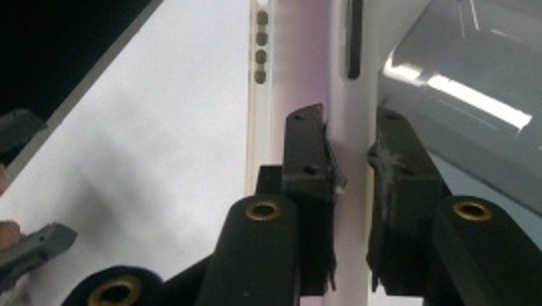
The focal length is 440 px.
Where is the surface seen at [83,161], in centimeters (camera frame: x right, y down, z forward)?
(-18.4, 0.7, 43.9)

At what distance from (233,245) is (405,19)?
29.8 centimetres

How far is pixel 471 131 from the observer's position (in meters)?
0.270

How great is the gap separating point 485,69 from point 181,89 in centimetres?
26.1

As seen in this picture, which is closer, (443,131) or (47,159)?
(443,131)

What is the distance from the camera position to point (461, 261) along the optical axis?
0.063m

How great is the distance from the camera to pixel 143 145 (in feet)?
1.336

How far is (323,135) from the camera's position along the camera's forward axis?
94mm

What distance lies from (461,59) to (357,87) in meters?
0.239

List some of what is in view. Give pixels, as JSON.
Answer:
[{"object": "phone case", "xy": [317, 31]}]

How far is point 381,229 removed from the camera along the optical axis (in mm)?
81

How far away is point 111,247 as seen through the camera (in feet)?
1.258

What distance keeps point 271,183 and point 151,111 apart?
350mm

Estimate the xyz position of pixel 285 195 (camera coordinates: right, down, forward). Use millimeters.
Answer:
(3, 8, 80)

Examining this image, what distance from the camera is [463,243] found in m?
0.064

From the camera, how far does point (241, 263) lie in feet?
0.206

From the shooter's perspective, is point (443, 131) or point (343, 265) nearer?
point (343, 265)

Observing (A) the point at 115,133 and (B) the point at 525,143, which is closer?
(B) the point at 525,143
